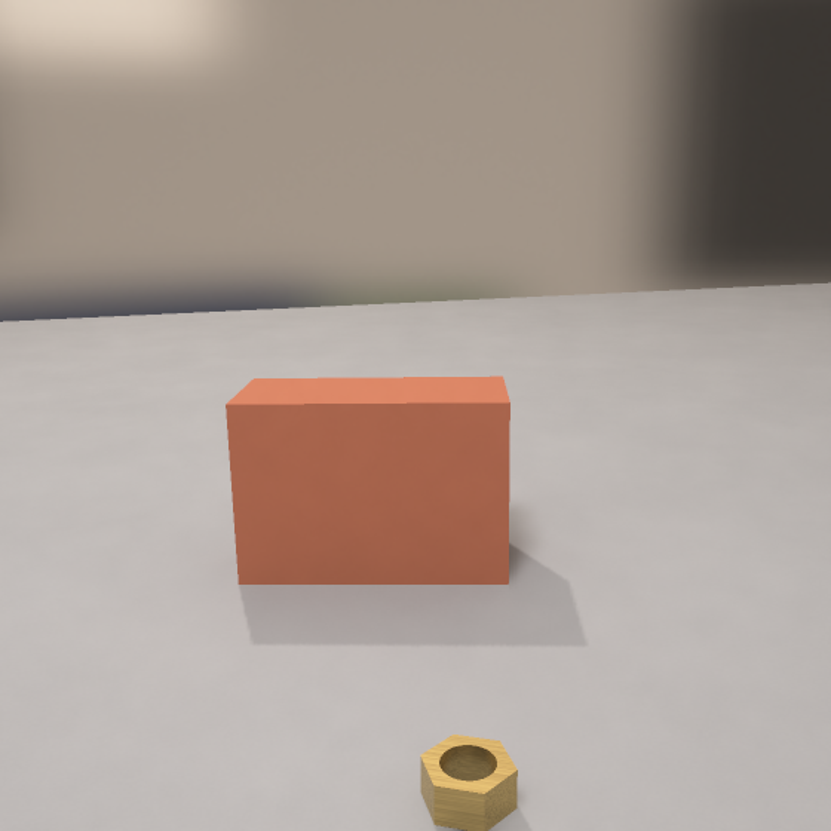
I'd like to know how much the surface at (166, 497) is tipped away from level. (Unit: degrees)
0
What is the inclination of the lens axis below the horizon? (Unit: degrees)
14
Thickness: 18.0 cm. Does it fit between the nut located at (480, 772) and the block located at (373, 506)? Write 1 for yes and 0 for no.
0
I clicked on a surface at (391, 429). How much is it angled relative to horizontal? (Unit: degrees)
90
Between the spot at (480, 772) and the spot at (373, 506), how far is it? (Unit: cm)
9.7
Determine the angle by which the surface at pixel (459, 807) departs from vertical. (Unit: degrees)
0
